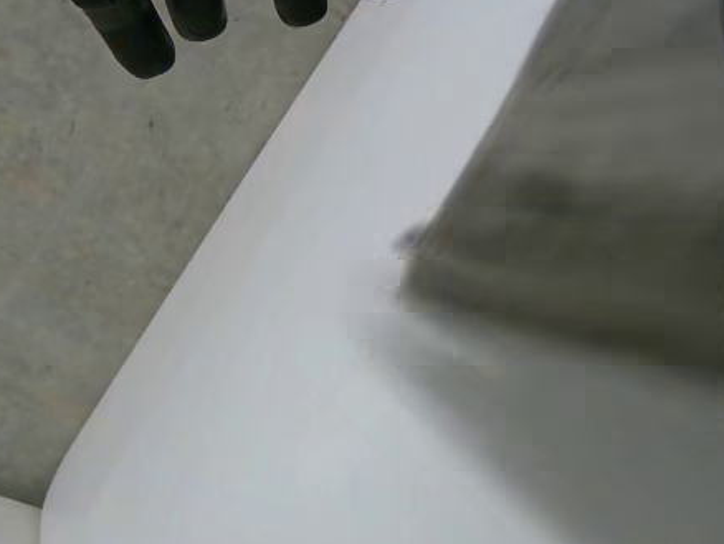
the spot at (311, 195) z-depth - 49 centimetres
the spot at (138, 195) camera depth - 62 centimetres
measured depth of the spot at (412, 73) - 47 centimetres
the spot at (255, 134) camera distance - 65 centimetres
